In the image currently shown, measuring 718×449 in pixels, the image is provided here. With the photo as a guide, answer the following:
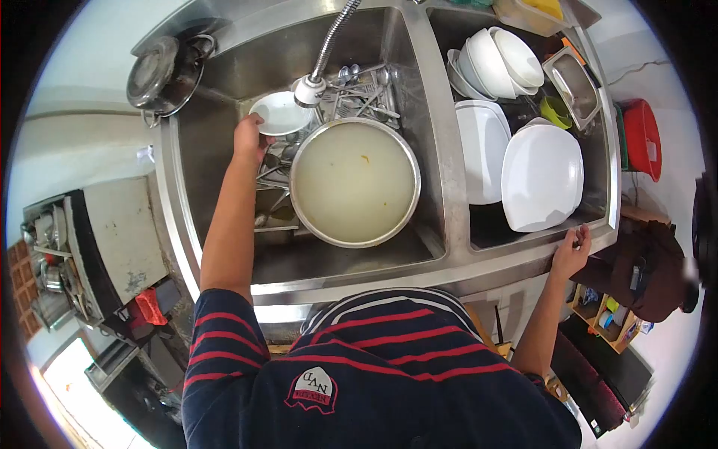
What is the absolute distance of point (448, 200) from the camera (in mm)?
372

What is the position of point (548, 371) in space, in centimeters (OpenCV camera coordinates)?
(38.1, 28.7, 28.0)

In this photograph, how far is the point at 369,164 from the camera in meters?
0.458

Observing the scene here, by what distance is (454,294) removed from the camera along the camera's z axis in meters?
0.398

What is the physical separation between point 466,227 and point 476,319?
1.200m

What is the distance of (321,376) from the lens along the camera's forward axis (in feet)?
0.624

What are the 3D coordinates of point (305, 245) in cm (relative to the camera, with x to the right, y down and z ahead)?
(-14.8, 4.2, 60.3)

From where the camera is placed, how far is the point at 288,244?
61.3 cm

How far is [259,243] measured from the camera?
632mm

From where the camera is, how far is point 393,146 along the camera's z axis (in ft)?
1.440

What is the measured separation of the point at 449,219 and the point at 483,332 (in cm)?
110.5

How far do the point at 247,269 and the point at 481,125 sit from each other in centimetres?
56.2

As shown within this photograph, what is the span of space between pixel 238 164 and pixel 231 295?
22.5cm

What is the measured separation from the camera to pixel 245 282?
0.347 meters

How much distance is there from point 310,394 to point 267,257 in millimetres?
523

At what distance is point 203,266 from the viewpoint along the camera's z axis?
0.311 metres

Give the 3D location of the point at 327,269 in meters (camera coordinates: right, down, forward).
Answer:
(-0.086, 0.103, 0.585)
